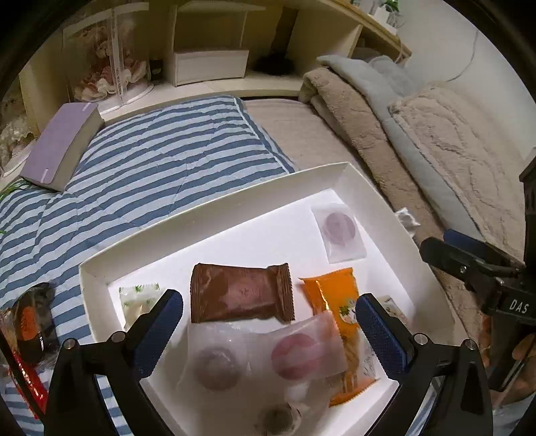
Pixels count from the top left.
Width of the brown packet near (240, 292) please. [cm]
About 3.9 cm across.
closer one? the striped blue quilt near (151, 161) / the brown packet near (240, 292)
The brown packet.
The striped blue quilt near (151, 161) is how far from the white tray near (101, 272) (cm)?
About 12.1 cm apart.
Could you estimate how far the white tray near (101, 272) is from the camera (cm)?
12.0 cm, roughly.
